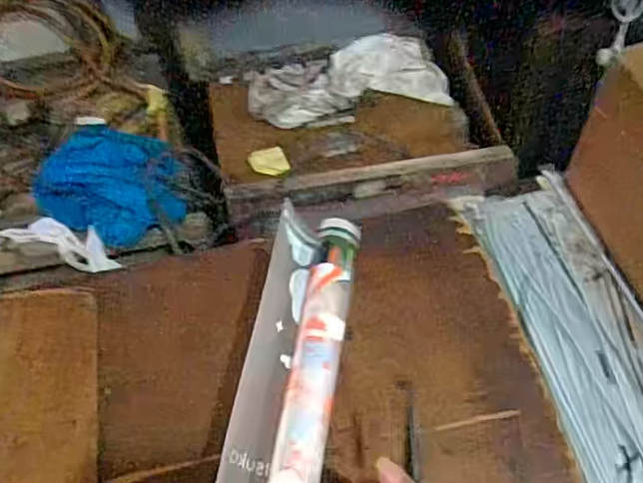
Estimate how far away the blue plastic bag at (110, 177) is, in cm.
111.9
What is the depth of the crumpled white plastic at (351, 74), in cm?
124.4
